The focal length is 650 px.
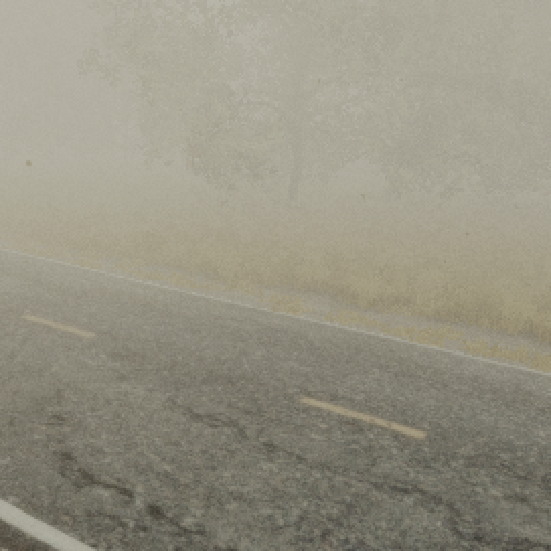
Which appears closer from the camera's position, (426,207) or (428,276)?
(428,276)

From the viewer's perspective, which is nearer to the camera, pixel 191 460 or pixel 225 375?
pixel 191 460

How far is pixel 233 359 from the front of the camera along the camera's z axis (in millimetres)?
9052

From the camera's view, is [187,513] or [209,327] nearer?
[187,513]

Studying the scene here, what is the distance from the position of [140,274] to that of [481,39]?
1756 centimetres

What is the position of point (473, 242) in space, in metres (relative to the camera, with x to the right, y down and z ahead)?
(6.26, -0.95, 21.90)

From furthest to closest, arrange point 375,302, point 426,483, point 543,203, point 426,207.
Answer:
point 543,203
point 426,207
point 375,302
point 426,483

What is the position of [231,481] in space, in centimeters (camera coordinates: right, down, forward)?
(-42, 196, 595)

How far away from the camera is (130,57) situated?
72.8ft

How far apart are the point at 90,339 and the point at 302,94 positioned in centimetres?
1998

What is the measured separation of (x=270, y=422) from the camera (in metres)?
7.19

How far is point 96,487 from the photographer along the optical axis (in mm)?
5663

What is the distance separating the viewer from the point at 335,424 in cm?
730

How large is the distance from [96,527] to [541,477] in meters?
4.36

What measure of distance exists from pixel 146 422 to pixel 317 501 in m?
2.18

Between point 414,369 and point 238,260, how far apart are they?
606 cm

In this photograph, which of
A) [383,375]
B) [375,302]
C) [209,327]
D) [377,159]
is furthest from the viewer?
[377,159]

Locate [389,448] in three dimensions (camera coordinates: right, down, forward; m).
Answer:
(1.18, 1.85, 6.85)

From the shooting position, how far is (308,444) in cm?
677

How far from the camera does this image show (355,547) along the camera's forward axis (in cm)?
517

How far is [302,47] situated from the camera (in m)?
26.9

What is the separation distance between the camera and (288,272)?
14741mm
